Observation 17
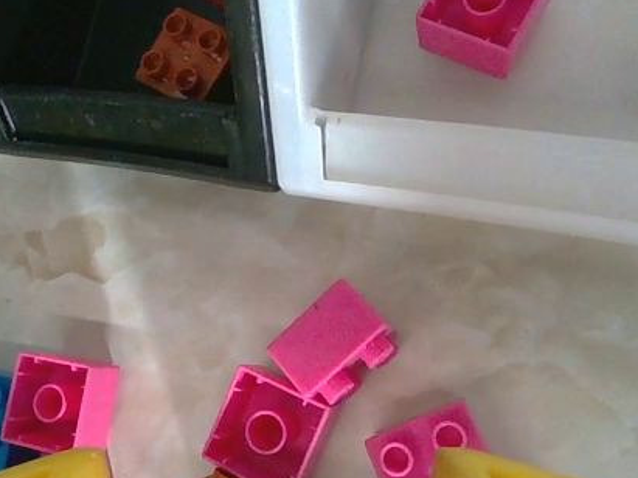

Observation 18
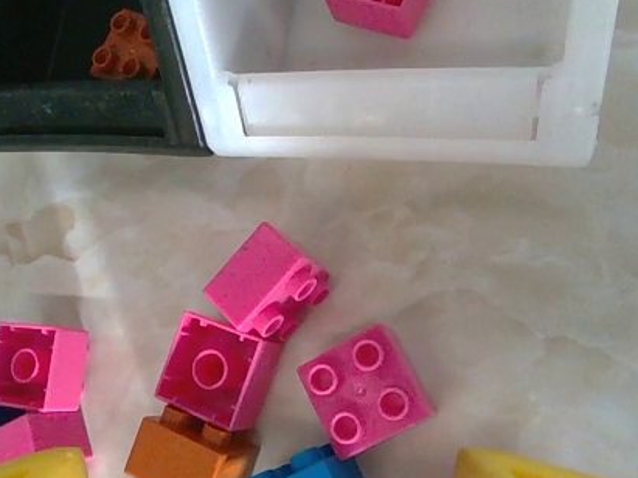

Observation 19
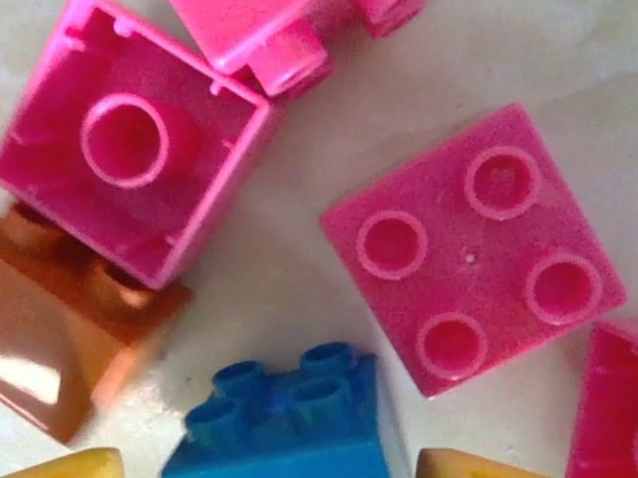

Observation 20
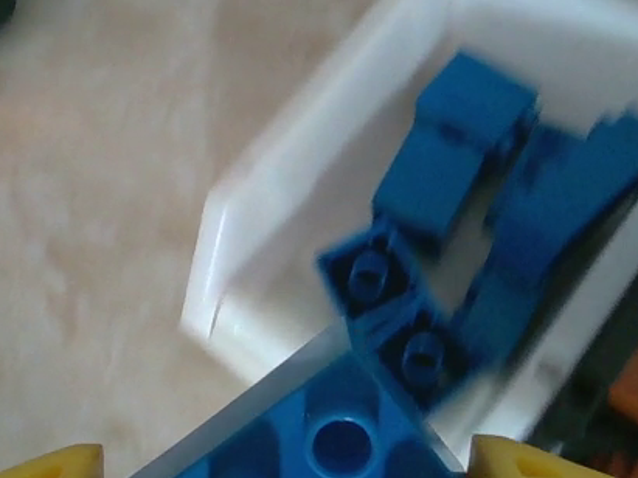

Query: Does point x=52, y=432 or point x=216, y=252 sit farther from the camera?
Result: point x=52, y=432
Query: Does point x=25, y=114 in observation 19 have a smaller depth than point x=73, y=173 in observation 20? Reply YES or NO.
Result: YES
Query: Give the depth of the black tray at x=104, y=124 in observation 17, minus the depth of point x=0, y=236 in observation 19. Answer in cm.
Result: 11.9 cm
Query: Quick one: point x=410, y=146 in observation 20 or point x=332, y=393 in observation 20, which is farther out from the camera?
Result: point x=410, y=146 in observation 20
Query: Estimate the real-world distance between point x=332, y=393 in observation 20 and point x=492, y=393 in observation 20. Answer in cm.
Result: 13.4 cm
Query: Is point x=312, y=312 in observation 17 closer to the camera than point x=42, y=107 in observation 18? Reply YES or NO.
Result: YES
